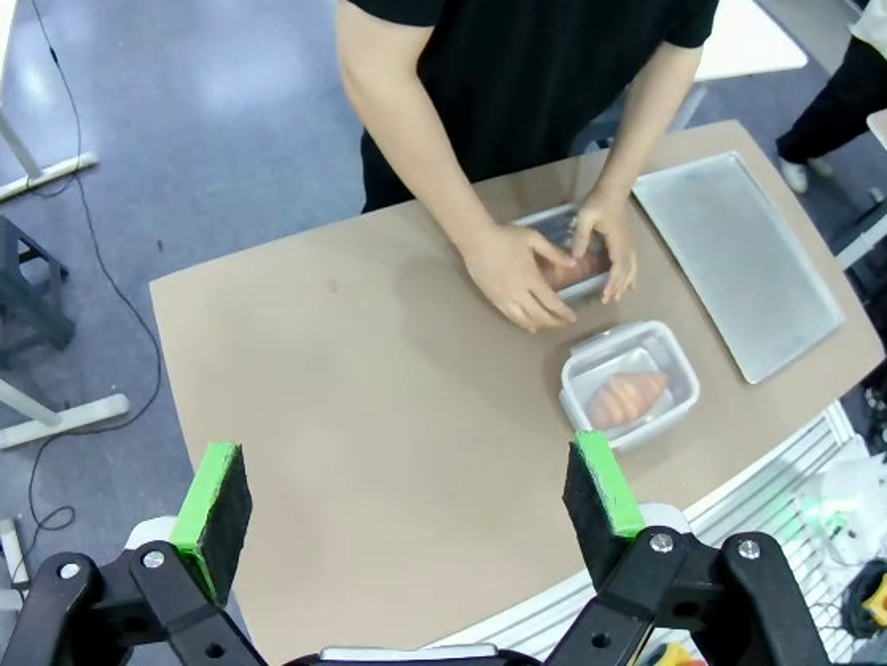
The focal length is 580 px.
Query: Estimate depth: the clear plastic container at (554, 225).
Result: 875mm
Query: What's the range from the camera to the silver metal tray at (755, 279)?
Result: 896mm
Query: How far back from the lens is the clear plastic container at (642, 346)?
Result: 798mm
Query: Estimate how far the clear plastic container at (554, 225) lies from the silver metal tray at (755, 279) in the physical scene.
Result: 396mm
